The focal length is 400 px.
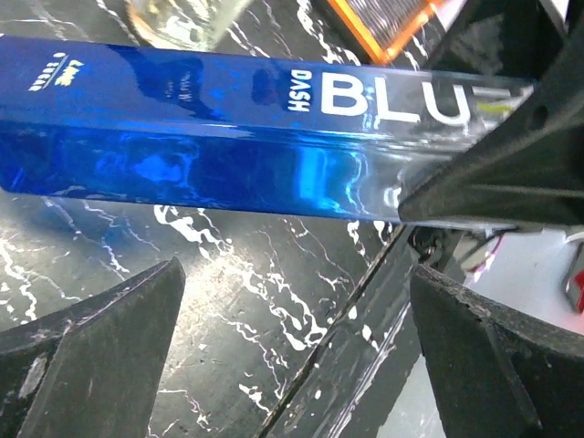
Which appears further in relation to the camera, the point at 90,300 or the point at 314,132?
the point at 314,132

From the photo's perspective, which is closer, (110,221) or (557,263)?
(110,221)

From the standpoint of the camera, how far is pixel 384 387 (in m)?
0.452

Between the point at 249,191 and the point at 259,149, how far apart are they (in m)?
0.026

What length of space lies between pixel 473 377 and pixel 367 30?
484 millimetres

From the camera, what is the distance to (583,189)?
150 millimetres

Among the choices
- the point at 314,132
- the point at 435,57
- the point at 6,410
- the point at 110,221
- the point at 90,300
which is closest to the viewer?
the point at 6,410

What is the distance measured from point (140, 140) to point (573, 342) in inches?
6.43

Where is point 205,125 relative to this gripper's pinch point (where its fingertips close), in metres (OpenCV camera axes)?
(-0.037, -0.059, 0.018)

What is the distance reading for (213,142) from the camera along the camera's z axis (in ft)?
0.558

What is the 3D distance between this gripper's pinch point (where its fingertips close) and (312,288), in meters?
0.278

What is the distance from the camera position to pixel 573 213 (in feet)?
0.535

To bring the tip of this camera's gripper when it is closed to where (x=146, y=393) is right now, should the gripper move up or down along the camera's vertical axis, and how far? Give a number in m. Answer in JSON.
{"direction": "down", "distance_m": 0.033}

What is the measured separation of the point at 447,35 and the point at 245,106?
0.358 feet

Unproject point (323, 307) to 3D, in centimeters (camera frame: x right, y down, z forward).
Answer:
(3.4, 9.6, 42.4)

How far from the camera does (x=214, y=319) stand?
360mm

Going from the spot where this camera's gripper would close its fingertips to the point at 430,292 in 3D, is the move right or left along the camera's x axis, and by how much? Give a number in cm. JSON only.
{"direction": "right", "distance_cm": 4.4}

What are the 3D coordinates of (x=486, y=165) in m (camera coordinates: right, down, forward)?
(0.079, -0.022, 0.158)

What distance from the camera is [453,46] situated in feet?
0.632

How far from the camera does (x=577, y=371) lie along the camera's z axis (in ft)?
0.196

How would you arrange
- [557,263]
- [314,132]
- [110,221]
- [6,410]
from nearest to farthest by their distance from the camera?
[6,410], [314,132], [110,221], [557,263]

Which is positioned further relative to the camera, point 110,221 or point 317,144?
point 110,221

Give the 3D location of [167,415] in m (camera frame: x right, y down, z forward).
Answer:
(-0.104, 0.164, 0.327)

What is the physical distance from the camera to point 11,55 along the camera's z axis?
7.25 inches

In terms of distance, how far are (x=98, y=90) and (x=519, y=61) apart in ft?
0.669

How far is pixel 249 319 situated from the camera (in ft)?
1.240

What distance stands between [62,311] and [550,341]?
0.108 m
